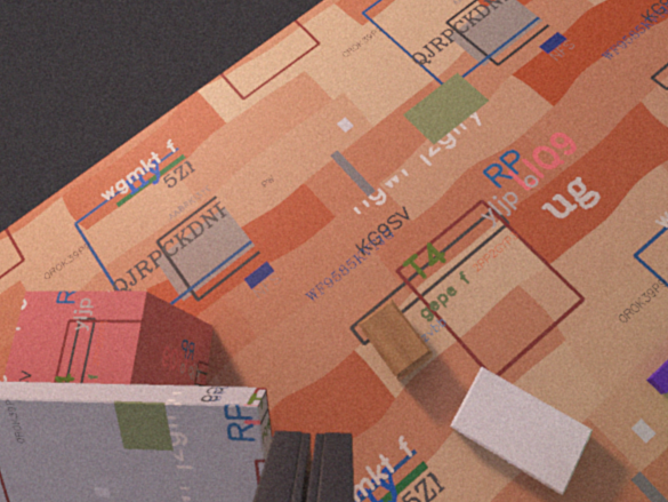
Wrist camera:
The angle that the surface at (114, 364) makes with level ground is 0°.
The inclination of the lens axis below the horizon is 68°.
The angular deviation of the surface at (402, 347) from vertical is 90°.
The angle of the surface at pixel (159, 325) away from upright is 0°.
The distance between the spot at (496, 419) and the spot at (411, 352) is 2 in.
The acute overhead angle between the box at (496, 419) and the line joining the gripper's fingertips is 30°.
